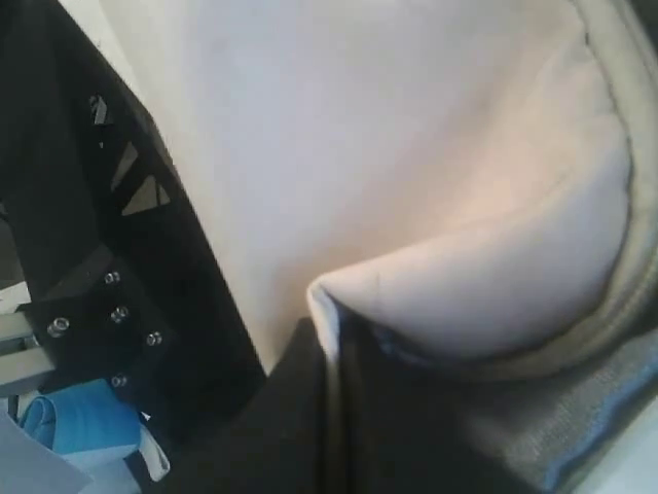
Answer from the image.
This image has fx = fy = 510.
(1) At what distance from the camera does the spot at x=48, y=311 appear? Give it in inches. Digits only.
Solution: 10.9
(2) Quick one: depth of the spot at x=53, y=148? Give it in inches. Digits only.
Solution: 16.6
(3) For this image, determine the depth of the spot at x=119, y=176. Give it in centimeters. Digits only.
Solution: 47.9
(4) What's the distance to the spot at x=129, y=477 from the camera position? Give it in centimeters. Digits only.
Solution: 41.1
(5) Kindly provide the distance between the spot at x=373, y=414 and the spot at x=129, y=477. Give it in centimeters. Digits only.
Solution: 41.0
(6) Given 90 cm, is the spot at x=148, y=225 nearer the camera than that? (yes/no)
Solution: yes
